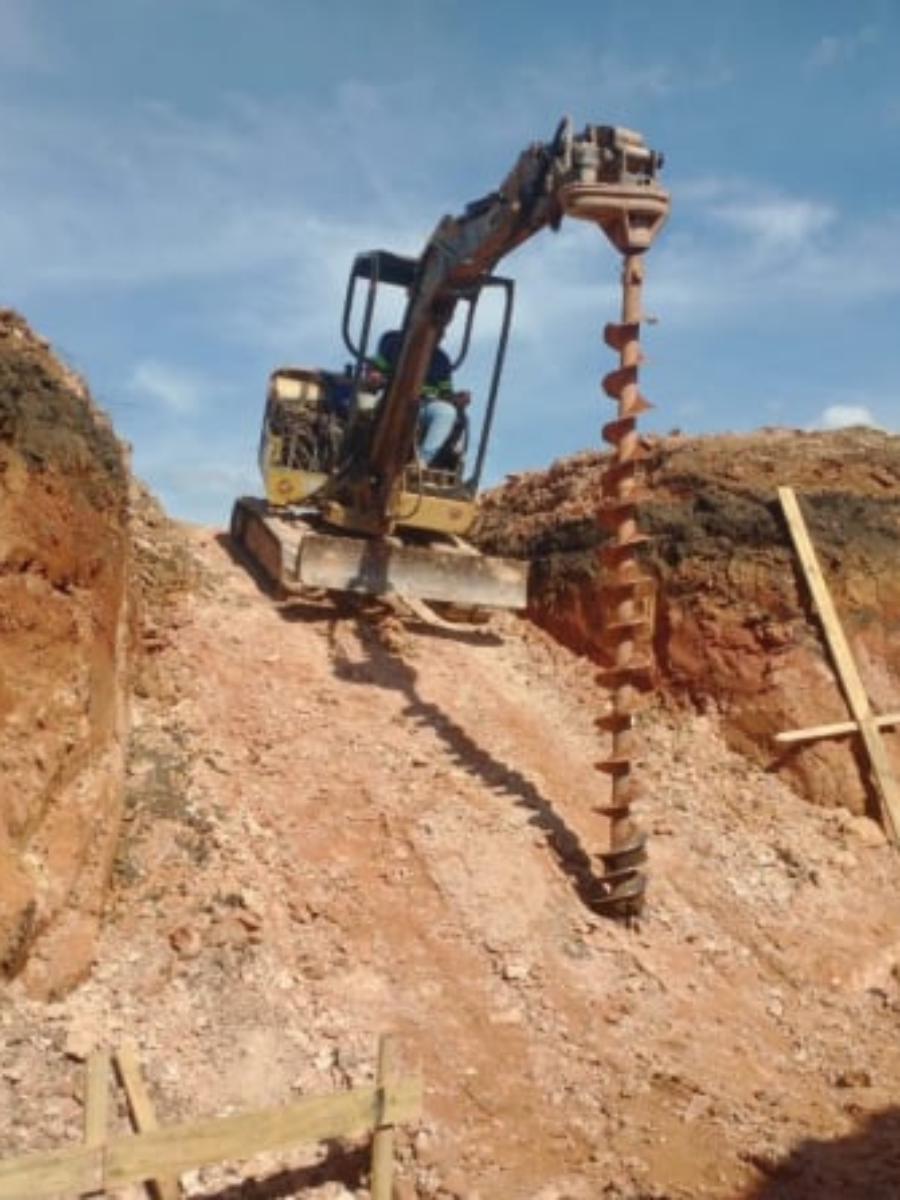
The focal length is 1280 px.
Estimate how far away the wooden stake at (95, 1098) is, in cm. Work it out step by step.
Endpoints: (98, 1050), (96, 1147)
True size ≈ 38.3 cm
Size in pixels = √((98 − 96)² + (1147 − 1050)²) = 97 px
Depth = focal length × true size / size in pixels = 1280 × 38.3 / 97 = 505.4 cm
